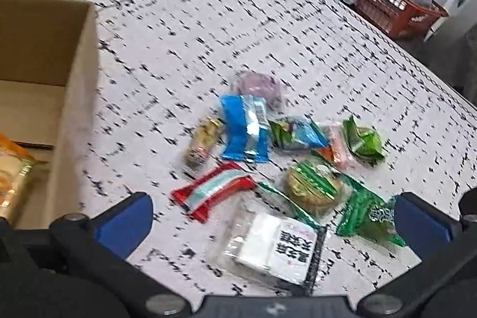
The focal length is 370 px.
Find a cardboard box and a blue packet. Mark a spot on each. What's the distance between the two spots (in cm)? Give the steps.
Cardboard box: pixel (27, 53), depth ≈ 26.5 cm
Blue packet: pixel (243, 112), depth ≈ 34.7 cm
Difference across the image ≈ 19.0 cm
Depth difference = 34.7 − 26.5 = 8.2 cm
Distance = √(difference across the image² + depth difference²) = √(19.0² + 8.2²) = 20.7 cm
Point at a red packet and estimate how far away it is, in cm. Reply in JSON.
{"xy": [227, 180], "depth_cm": 29.3}
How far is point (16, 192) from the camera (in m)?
0.20
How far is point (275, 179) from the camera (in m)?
0.33
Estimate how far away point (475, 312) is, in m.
0.05
